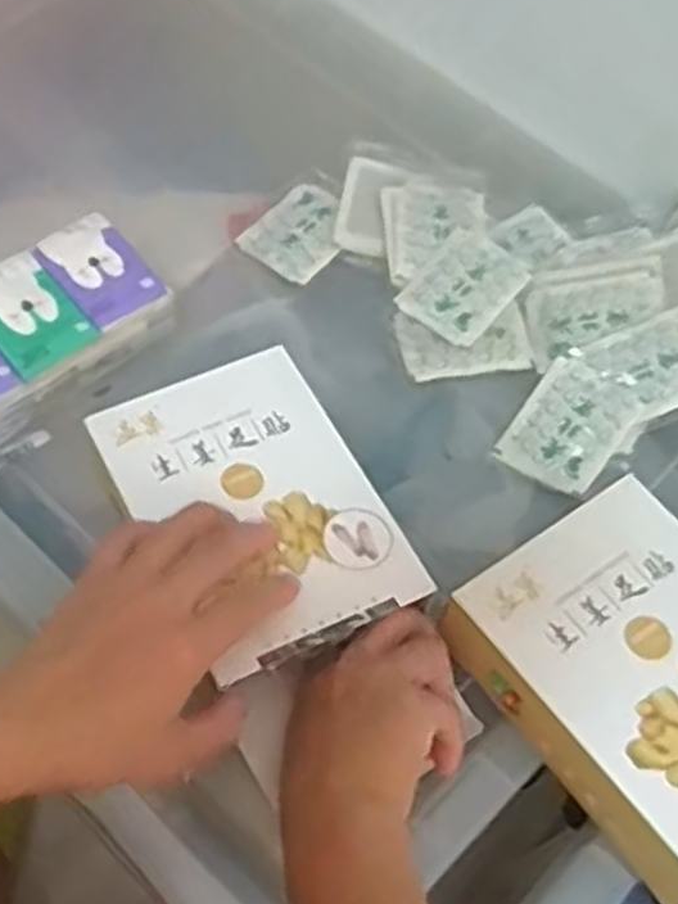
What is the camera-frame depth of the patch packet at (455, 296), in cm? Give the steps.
Edges: (502, 246), (427, 329)
Real size across the view ~ 7.2 cm
Size in pixels = sqrt((502 - 427)**2 + (329 - 246)**2) = 112 px
Focal length ~ 970 px
Depth = focal length * real size / size in pixels = 970 * 7.2 / 112 = 62.4 cm
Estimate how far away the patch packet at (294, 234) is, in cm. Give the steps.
Edges: (263, 266), (337, 197)
Real size across the view ~ 6.8 cm
Size in pixels = sqrt((337 - 263)**2 + (266 - 197)**2) = 101 px
Depth = focal length * real size / size in pixels = 970 * 6.8 / 101 = 65.3 cm
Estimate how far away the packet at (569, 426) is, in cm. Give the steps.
Edges: (611, 375), (538, 484)
Real size across the view ~ 7.9 cm
Size in pixels = sqrt((611 - 538)**2 + (484 - 375)**2) = 131 px
Depth = focal length * real size / size in pixels = 970 * 7.9 / 131 = 58.5 cm
